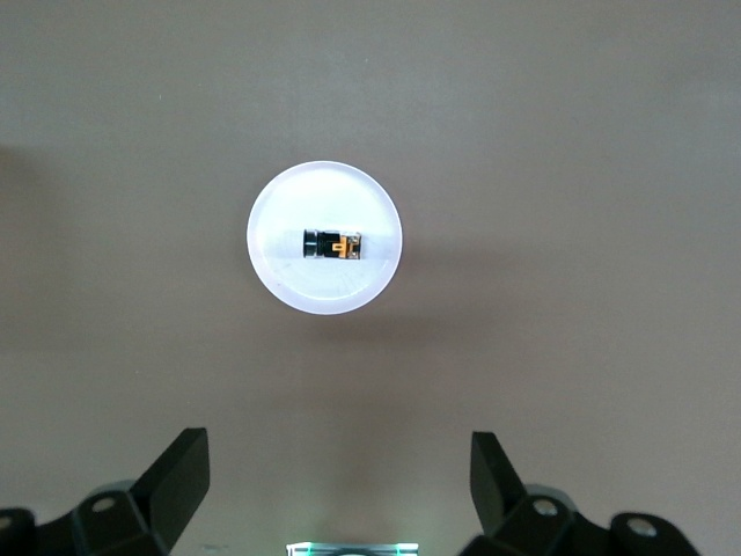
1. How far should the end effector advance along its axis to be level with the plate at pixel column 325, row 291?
Approximately 40.9 centimeters.
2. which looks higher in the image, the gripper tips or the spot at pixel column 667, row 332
The spot at pixel column 667, row 332.
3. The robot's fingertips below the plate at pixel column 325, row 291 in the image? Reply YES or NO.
YES.
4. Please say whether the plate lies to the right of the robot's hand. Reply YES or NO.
NO
